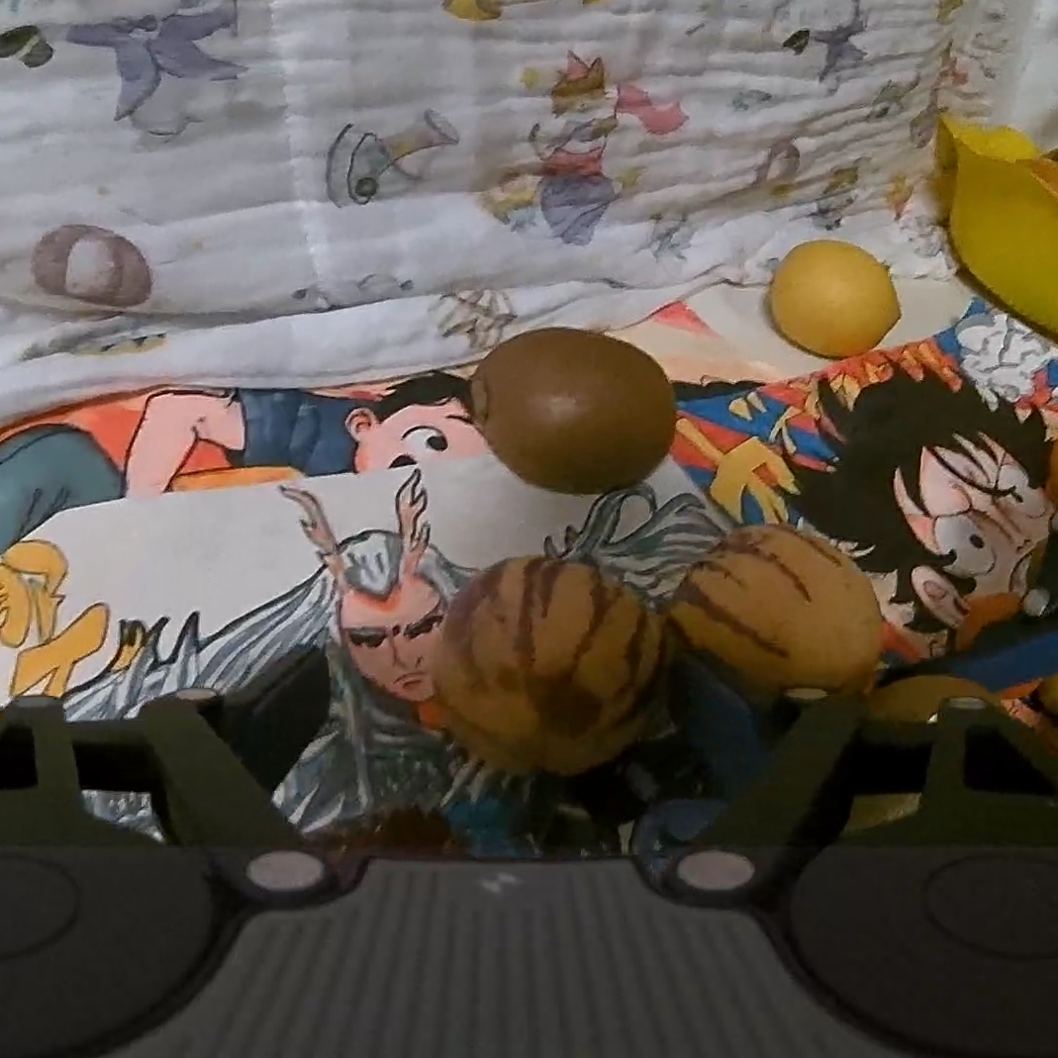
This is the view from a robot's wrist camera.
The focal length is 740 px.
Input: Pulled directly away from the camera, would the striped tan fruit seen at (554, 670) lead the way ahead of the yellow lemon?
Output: No.
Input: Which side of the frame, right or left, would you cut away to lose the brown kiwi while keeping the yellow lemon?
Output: Left.
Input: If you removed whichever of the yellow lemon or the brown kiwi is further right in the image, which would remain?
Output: The brown kiwi.
